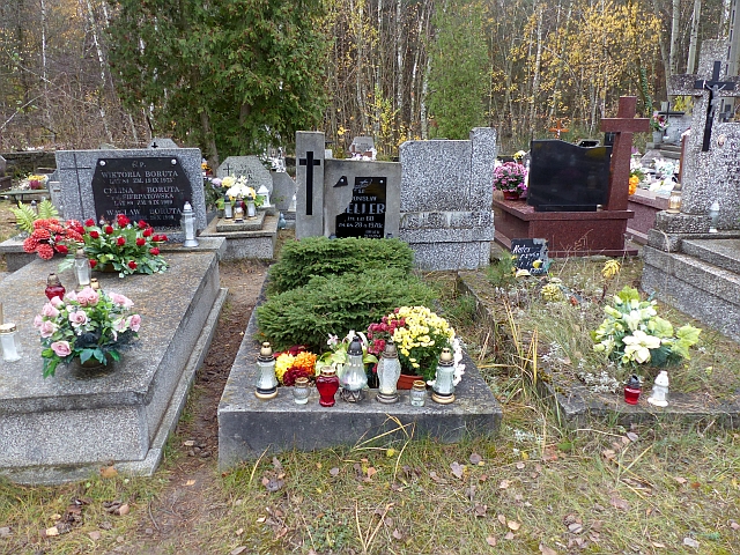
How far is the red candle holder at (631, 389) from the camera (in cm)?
235.4
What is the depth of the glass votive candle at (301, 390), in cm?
226.0
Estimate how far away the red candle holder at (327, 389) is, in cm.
229.5
